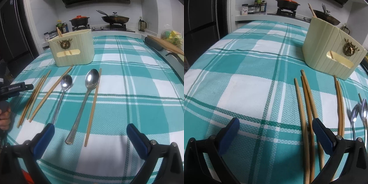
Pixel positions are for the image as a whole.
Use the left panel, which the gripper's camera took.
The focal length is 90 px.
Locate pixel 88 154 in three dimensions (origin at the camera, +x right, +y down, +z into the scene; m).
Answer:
(-0.004, 0.104, 0.117)

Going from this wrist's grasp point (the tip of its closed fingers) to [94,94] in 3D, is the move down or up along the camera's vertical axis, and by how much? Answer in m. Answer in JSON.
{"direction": "up", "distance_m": 0.039}

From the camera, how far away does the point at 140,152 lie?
0.200 feet

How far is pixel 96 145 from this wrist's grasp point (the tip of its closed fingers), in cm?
4.7

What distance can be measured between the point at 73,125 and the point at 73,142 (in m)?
0.036

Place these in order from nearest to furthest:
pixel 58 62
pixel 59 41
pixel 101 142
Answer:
pixel 101 142 → pixel 59 41 → pixel 58 62

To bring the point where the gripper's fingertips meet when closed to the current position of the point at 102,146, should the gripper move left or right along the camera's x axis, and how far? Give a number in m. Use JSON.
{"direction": "right", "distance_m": 0.020}

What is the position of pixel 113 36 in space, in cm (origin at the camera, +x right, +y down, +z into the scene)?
(19.3, -49.3, 64.2)

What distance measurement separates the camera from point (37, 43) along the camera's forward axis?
70.6 centimetres

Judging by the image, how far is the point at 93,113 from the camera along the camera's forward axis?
17.5 centimetres

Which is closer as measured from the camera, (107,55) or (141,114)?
(141,114)

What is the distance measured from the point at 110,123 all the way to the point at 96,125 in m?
0.028

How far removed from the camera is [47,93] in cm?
22.8

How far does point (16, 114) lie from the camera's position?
194 mm

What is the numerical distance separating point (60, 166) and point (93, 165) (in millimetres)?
58

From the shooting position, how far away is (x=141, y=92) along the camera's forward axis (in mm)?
197

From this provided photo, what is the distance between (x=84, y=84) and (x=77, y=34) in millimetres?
167

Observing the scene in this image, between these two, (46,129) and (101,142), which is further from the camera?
(101,142)

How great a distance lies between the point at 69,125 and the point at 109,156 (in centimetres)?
9.6

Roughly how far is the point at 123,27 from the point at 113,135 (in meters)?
1.041

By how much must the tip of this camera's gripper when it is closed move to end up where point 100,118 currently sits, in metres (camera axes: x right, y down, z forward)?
(0.018, 0.007, 0.040)

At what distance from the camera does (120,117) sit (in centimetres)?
16.2

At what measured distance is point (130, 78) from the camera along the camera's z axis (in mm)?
238

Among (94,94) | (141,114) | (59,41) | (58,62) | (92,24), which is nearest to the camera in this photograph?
(141,114)

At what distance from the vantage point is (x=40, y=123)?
6.59 inches

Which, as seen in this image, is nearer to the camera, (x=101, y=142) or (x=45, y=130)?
(x=45, y=130)

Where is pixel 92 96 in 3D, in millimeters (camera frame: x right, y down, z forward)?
(2, 10, 209)
